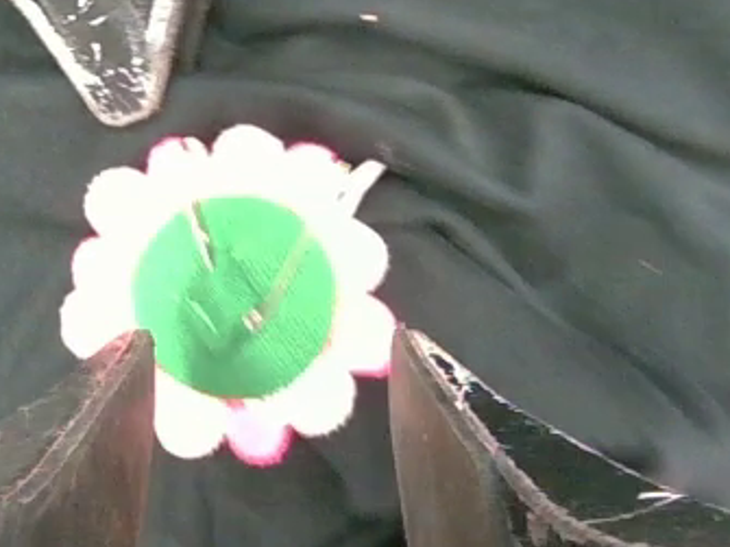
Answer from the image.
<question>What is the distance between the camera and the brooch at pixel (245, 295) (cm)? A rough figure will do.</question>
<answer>About 17 centimetres from the camera.</answer>
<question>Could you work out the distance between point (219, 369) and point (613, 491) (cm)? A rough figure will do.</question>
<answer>Roughly 11 centimetres.</answer>
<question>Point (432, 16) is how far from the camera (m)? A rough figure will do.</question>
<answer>Close to 0.17 metres.</answer>
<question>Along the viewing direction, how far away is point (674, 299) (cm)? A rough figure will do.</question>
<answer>17 centimetres from the camera.</answer>
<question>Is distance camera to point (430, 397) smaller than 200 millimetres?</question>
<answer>Yes</answer>
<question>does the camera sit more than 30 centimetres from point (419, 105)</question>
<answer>No</answer>
